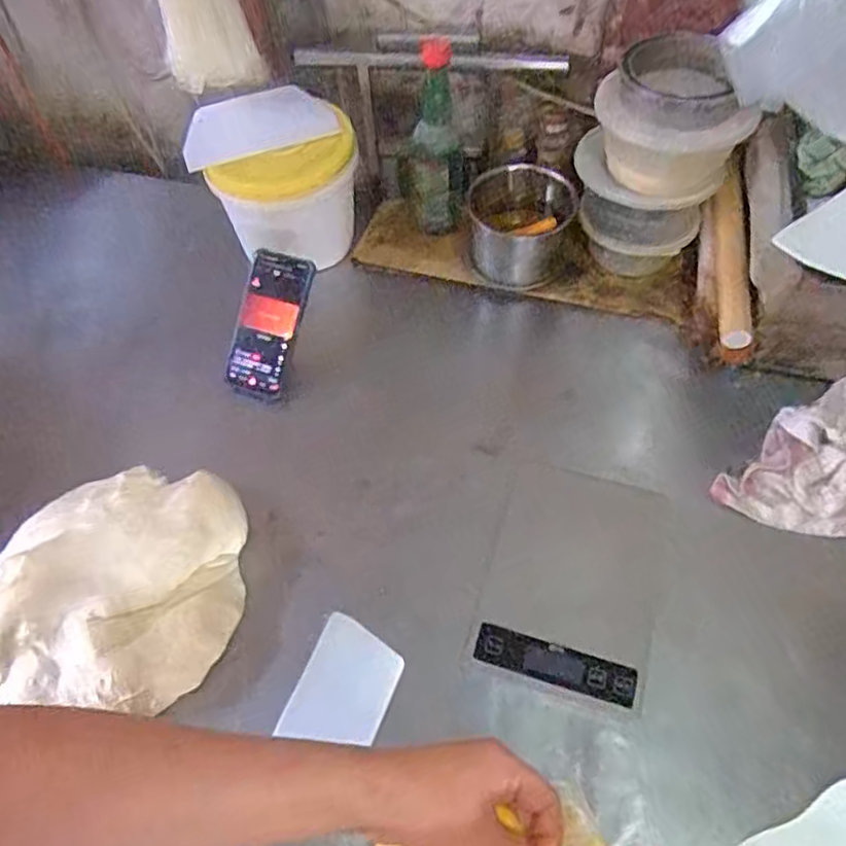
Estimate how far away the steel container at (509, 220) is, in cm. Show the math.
Endpoints: (522, 162), (522, 291)
Actual size ≈ 16.9 cm
Apparent size = 291 - 162 = 129 px
Focal length ≈ 700 px
Depth = focal length × actual size / apparent size = 700 × 16.9 / 129 = 91.7 cm
